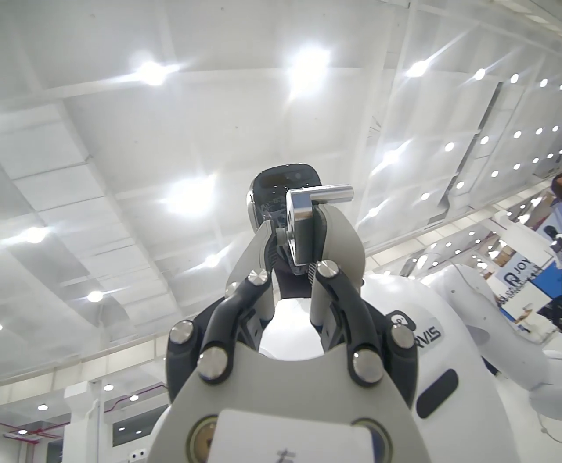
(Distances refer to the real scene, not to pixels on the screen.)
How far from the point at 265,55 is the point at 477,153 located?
558.9 centimetres

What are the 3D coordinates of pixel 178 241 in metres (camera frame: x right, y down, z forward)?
(-2.235, 0.396, 4.105)

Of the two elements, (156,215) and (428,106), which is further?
(428,106)

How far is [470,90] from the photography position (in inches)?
174.25

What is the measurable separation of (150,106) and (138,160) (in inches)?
34.25

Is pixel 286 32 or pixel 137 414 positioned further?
pixel 137 414

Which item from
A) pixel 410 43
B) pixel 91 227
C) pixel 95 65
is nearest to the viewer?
pixel 95 65

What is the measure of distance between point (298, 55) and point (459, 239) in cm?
608.1

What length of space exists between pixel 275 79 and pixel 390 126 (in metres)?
2.535

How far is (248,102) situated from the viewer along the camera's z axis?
3496 mm

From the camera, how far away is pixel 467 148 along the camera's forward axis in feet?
17.096

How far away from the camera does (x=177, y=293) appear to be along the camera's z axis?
4611mm

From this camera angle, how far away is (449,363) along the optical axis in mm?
233

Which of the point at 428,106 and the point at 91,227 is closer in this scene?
the point at 91,227

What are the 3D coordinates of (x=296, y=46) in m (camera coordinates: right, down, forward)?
(0.097, -2.953, 3.413)

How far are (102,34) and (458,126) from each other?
6920mm

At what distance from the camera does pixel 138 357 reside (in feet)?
13.201

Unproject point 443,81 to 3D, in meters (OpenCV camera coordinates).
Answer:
(3.148, -2.914, 4.184)

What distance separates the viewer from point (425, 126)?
14.936 feet

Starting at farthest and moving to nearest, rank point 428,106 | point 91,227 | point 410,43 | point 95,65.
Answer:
point 428,106, point 410,43, point 91,227, point 95,65

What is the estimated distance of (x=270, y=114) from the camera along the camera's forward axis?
3.695m

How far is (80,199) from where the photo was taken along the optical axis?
3012 mm

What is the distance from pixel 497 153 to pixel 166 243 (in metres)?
8.321
